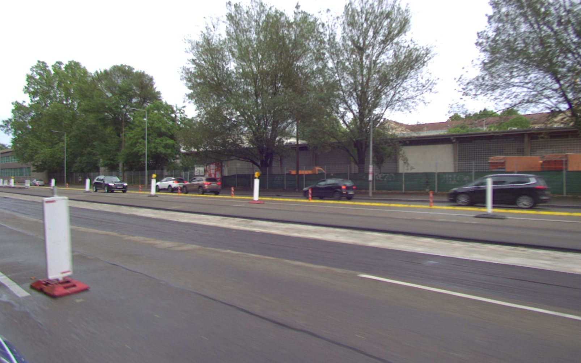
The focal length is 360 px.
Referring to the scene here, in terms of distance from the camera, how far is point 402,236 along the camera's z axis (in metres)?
8.97

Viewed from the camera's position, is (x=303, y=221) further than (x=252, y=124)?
No

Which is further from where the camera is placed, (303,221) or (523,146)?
(523,146)

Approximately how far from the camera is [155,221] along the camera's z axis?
47.9 feet

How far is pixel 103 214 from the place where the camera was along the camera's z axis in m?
18.0

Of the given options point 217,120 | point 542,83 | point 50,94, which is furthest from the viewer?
point 50,94

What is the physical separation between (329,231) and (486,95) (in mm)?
16832

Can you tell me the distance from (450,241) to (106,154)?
68.1 m

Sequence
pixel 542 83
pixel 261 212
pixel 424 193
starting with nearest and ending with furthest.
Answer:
pixel 261 212
pixel 542 83
pixel 424 193

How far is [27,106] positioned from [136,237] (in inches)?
3370

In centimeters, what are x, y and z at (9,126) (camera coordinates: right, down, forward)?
(-5795, -1118, 7523)

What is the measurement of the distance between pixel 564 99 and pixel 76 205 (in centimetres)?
3180

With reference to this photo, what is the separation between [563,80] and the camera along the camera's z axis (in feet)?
69.5

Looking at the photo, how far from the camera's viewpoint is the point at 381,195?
1123 inches

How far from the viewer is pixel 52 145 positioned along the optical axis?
7559 centimetres

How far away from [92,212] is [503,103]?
1008 inches

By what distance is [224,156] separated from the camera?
4505cm

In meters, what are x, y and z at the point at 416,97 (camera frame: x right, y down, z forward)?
(8.55, -5.59, 24.32)

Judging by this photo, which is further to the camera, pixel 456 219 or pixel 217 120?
pixel 217 120

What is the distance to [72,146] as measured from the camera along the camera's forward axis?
74.2m

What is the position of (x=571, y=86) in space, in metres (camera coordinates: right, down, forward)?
(16.59, -5.47, 21.00)

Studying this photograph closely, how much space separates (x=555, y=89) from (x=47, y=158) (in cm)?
8256

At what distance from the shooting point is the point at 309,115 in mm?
29097
